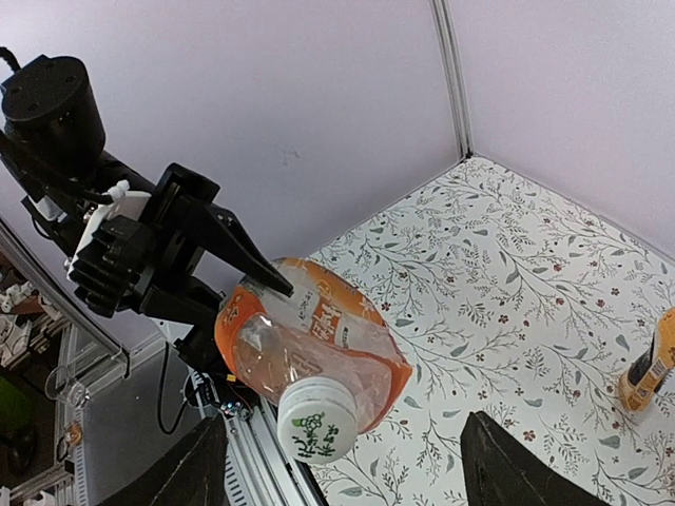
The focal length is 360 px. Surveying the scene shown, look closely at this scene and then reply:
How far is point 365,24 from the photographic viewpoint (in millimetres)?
638

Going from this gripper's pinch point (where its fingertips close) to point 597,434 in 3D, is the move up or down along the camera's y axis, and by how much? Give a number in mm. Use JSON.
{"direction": "down", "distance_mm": 195}

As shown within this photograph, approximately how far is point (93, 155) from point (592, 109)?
720 millimetres

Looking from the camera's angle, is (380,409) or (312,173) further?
(312,173)

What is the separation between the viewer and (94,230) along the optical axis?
127mm

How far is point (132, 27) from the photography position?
453mm

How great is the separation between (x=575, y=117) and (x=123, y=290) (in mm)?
738

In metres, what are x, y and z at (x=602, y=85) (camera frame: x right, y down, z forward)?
(0.454, -0.284, 0.458)

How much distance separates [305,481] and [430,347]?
28.3 centimetres

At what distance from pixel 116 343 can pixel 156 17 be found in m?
0.69

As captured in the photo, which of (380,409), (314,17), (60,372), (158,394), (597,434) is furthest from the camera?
(60,372)

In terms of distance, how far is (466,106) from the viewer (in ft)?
2.70

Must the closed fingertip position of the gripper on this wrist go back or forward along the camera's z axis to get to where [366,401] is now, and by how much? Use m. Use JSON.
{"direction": "forward", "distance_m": 0.066}

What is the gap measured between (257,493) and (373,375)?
1.416 feet

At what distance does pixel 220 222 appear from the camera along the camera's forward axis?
20.0 cm

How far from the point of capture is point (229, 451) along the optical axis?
0.51m

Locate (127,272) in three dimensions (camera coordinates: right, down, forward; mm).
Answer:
(-82, 8, 122)

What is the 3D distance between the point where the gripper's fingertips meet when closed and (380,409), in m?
0.09

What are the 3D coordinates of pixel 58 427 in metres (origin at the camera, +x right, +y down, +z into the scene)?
(-0.691, 0.436, 0.622)

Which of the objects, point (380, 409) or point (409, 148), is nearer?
point (380, 409)

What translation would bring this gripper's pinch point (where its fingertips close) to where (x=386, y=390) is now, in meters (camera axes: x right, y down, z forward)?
(0.023, 0.019, 0.079)

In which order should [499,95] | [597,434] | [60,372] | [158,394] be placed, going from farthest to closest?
[60,372] > [499,95] > [158,394] > [597,434]

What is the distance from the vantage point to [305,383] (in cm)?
12.5

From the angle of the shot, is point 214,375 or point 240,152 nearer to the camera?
point 214,375

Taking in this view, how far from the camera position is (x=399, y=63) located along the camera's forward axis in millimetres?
719

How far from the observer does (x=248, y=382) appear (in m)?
0.16

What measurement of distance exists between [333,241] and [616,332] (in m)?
0.60
